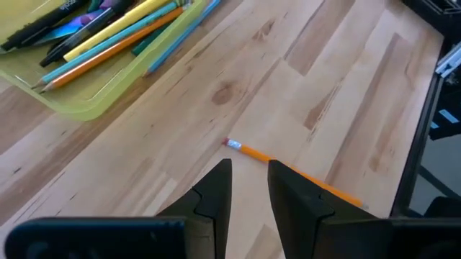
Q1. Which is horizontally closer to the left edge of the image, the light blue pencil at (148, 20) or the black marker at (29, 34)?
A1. the black marker

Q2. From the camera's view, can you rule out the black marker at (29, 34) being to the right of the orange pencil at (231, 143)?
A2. yes

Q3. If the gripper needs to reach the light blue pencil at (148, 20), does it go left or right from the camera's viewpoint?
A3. left

